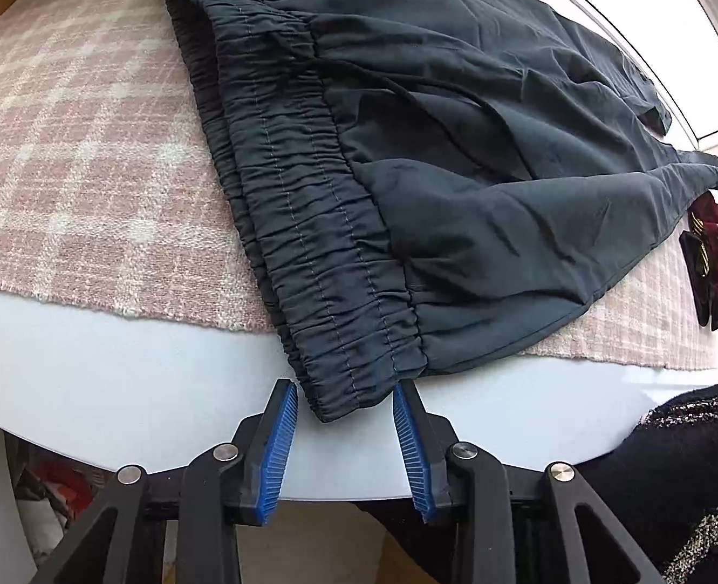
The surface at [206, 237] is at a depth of 11.7 cm.
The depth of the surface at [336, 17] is 12.7 cm.
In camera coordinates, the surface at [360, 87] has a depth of 13.6 cm.
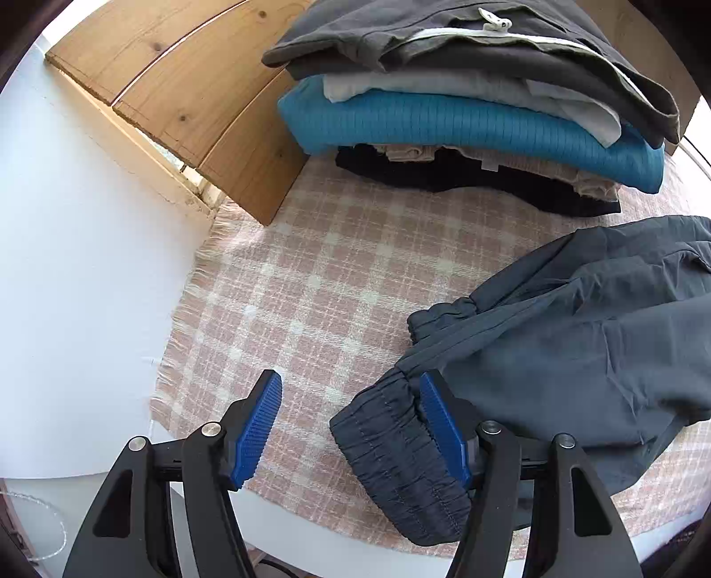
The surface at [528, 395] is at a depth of 16.0 cm.
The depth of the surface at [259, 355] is 21.9 cm.
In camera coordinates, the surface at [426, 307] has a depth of 20.0 cm.
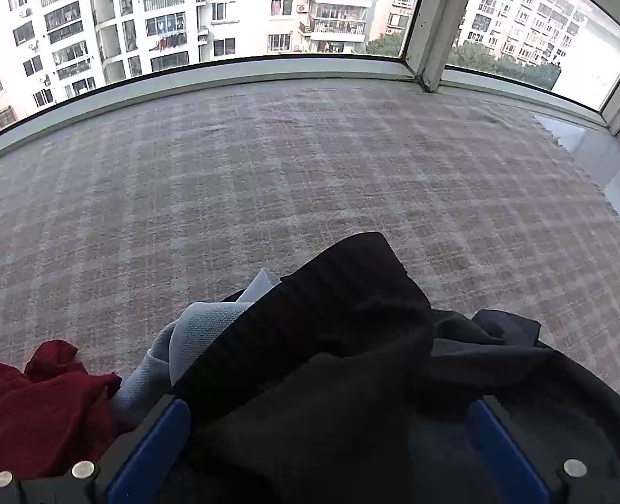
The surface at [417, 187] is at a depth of 33.1 cm.
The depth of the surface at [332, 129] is 37.8 cm.
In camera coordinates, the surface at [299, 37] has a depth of 42.3 cm.
